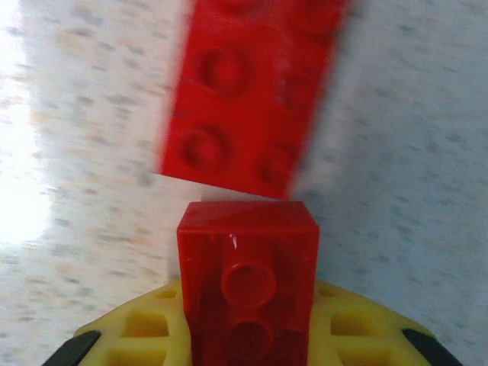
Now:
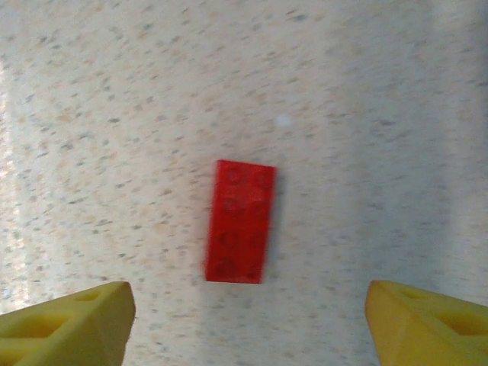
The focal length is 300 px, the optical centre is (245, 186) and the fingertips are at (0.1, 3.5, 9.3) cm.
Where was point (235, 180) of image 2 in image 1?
out of view
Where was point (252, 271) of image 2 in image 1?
[272, 172]
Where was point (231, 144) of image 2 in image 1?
out of view
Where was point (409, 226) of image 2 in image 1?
out of view
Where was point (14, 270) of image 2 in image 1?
out of view
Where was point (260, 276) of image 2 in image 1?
[286, 187]
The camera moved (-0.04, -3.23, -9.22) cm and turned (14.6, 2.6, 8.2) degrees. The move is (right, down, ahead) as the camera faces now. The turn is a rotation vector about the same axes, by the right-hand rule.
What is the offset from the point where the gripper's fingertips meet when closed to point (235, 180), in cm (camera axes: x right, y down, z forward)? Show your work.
Same point in image 1: out of view, so can't triangulate
Depth ≈ 15.5 cm
Right of the camera = (x - centre x) * depth / focal length = (235 - 245) * 15.5 / 300 = -0.5 cm
Down from the camera = (y - centre y) * depth / focal length = (180 - 186) * 15.5 / 300 = -0.3 cm
From the fingertips = (right, down, depth) - fingertips = (-0.5, -0.3, 15.5) - (0.1, 3.5, 9.3) = (-0.6, -3.8, 6.2) cm
Would closing now pinch that exact spot? no
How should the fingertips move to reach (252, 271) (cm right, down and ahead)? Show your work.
Same point in image 1: (272, 172)
Lens distortion: small
With the camera's turn undone = (272, 172) rotated by (-14.6, -2.6, -8.2) degrees = (262, 246)
Parallax in y = 246 - 271 = -25 px
Pixels from centre = 246 - 186 = 60 px
Depth = (focal length * move down - pixels from centre * move ahead) / parallax = (300 * (-3.23) - 60 * (-9.22)) / (-25) = (-969 - (-553.2)) / (-25) = -415.8 / (-25) = 16.6 cm
Right of the camera = (x - centre x) * depth / focal length = (252 - 245) * 16.6 / 300 = 0.4 cm
Down from the camera = (y - centre y) * depth / focal length = (271 - 186) * 16.6 / 300 = 4.7 cm
From the fingertips = (right, down, depth) - fingertips = (0.4, 4.7, 16.6) - (0.1, 3.5, 9.3) = (0.3, 1.2, 7.3) cm
Would closing now pinch that exact spot? no
